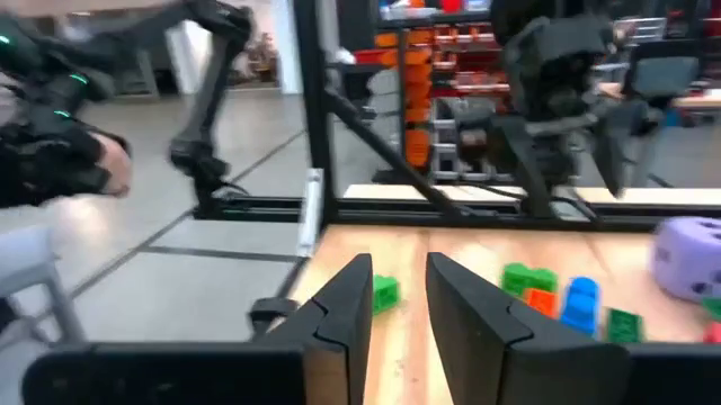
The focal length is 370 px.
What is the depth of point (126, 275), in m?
2.027
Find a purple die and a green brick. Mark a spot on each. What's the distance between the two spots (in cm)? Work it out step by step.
Purple die: pixel (687, 245), depth ≈ 41.4 cm
Green brick: pixel (386, 294), depth ≈ 45.0 cm
Gap across the image ≈ 34.9 cm
Depth gap = 45.0 - 41.4 = 3.6 cm
Distance = √(gap across the image² + depth gap²) = √(34.9² + 3.6²) = 35.1 cm
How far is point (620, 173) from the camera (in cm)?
28.8
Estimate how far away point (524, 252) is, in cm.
54.5
